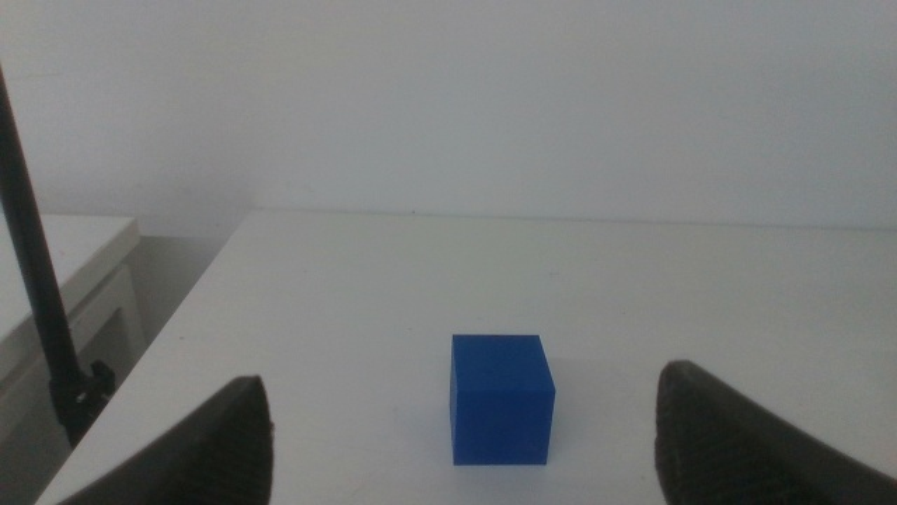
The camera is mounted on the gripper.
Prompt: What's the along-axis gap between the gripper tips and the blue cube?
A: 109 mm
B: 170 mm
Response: B

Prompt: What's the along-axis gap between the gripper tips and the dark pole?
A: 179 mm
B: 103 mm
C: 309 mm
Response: C

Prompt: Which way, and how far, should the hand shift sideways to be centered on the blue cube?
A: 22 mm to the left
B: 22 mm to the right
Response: B

